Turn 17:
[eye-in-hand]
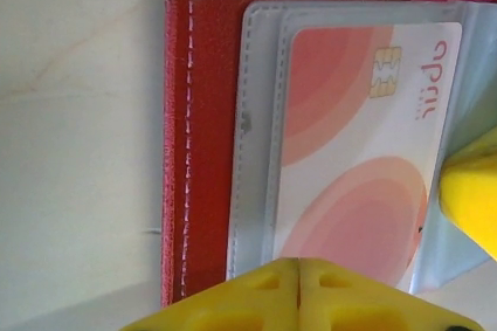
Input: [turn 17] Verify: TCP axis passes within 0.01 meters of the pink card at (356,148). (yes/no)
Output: no
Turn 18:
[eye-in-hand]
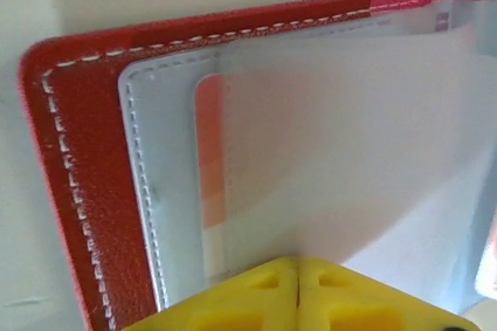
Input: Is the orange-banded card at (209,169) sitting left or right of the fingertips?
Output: Hmm, left.
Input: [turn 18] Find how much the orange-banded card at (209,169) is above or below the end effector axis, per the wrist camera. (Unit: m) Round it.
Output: Approximately 0.03 meters up.
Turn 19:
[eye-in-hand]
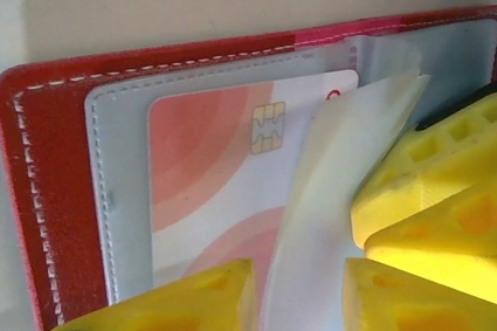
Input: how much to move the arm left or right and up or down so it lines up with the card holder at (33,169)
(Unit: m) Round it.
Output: Go 0.04 meters left and 0.03 meters up.
